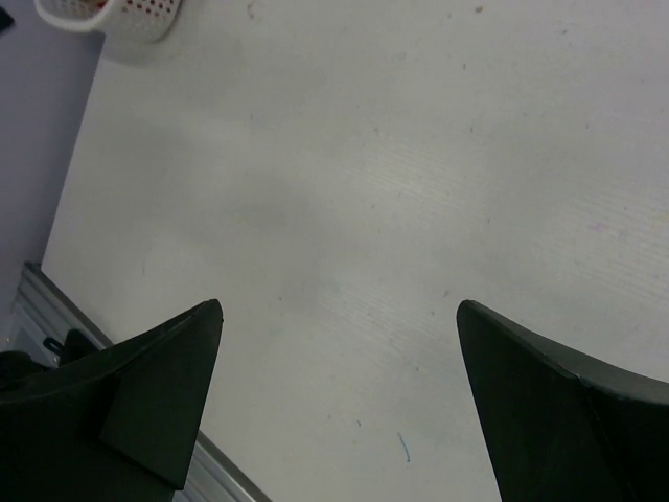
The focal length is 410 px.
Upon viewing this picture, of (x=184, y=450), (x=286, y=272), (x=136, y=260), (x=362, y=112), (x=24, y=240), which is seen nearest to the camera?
(x=184, y=450)

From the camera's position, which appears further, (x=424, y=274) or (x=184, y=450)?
(x=424, y=274)

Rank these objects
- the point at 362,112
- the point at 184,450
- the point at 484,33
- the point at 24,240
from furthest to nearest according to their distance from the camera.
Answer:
the point at 24,240 → the point at 362,112 → the point at 484,33 → the point at 184,450

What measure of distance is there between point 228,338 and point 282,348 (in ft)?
0.249

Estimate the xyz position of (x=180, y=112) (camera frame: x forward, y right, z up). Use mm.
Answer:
(513, -204, 182)

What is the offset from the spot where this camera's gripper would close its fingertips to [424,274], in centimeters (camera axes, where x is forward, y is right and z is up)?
(19.3, 7.0, 0.4)

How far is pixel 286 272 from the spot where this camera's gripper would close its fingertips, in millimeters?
272

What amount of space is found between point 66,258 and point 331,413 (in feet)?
1.689

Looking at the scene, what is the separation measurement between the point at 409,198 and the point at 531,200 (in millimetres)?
97

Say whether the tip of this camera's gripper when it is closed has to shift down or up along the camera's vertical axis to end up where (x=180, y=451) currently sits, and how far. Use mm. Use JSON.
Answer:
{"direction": "down", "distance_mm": 35}

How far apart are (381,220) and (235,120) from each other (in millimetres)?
219

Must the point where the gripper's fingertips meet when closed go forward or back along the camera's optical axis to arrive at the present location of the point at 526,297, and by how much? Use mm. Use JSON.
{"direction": "forward", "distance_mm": 153}

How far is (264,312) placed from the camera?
0.427 meters

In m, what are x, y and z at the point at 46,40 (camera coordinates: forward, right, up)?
(0.595, -0.434, 0.318)

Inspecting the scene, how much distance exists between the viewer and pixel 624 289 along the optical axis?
0.894ft

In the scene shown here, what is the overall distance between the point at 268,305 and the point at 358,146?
183 mm

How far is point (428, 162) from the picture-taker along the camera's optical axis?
1.134ft

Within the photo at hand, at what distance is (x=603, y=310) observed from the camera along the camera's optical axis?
0.911 ft

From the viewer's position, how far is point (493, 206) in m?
0.317

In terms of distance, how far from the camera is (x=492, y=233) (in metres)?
0.317

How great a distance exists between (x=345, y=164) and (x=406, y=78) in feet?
0.300

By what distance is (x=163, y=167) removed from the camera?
0.524 meters

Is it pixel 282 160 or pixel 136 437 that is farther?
pixel 282 160

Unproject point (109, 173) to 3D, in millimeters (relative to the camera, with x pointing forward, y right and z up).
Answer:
(588, -337, 122)

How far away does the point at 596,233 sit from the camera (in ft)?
0.925

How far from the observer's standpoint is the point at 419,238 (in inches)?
13.64

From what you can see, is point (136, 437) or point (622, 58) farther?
point (622, 58)
